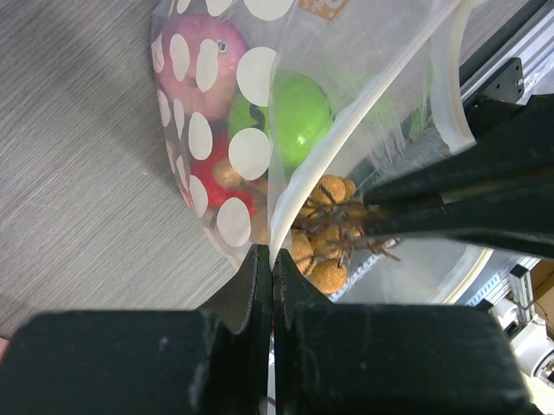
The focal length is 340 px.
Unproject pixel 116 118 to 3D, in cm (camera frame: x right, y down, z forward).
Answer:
(-13.7, -7.8, 28.6)

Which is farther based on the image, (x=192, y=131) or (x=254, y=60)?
(x=192, y=131)

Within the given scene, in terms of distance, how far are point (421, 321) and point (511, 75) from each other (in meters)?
0.586

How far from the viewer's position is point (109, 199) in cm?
31.1

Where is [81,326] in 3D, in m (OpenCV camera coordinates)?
(-0.019, 0.012, 0.033)

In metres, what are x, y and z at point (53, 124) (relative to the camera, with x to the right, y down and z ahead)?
(-0.179, -0.067, 0.268)

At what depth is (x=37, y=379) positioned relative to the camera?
3.0 cm

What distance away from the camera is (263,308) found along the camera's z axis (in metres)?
0.083

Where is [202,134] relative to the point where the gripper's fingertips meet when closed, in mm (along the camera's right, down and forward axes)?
(-43, -64, 58)

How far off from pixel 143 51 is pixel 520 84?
1.717 feet

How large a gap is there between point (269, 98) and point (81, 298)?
0.962 ft

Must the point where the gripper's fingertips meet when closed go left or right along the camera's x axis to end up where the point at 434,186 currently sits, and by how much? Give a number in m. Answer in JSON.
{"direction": "right", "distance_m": 0.051}

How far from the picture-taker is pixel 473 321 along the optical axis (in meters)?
0.034

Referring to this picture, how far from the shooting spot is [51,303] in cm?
32.6

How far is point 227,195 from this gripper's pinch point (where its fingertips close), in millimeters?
61

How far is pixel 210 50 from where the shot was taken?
0.631 feet

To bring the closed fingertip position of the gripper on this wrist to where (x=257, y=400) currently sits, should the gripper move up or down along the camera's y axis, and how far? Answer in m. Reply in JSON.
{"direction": "down", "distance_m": 0.024}

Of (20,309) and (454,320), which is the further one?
(20,309)

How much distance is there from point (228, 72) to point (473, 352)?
0.594 ft

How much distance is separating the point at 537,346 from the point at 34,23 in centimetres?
118.5

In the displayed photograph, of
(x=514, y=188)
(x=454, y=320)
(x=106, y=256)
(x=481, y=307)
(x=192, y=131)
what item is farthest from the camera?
(x=481, y=307)

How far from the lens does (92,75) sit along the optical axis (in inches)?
10.48

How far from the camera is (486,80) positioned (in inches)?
18.44

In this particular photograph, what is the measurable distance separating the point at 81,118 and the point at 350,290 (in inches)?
16.73

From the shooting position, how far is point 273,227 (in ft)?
0.394

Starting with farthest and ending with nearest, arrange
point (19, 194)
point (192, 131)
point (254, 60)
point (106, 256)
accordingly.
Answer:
point (106, 256)
point (19, 194)
point (192, 131)
point (254, 60)

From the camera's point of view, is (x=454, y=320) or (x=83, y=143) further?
(x=83, y=143)
